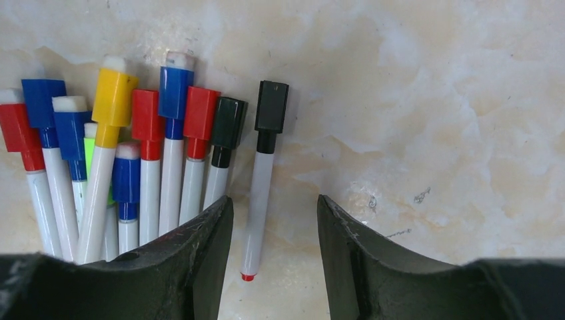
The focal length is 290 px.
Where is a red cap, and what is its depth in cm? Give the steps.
Pixel: (202, 97)
Edges: (191, 157), (205, 88)
Size in pixels = sqrt((205 - 191)**2 + (157 - 88)**2) = 70 px
Physical size ~ 3.4 cm
Depth = focal length * physical size / size in pixels = 290 * 3.4 / 70 = 14.1 cm
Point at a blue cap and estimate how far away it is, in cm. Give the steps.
Pixel: (42, 89)
Edges: (43, 79), (43, 147)
Size in pixels = 147 - 79 = 68 px
Physical size ~ 3.3 cm
Depth = focal length * physical size / size in pixels = 290 * 3.3 / 68 = 14.1 cm
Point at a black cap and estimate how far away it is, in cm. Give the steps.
Pixel: (273, 90)
Edges: (267, 131), (275, 82)
Size in pixels = sqrt((275 - 267)**2 + (131 - 82)**2) = 50 px
Physical size ~ 2.2 cm
Depth = focal length * physical size / size in pixels = 290 * 2.2 / 50 = 12.8 cm
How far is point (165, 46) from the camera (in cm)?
13.8
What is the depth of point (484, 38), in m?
0.13
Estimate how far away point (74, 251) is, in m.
0.15
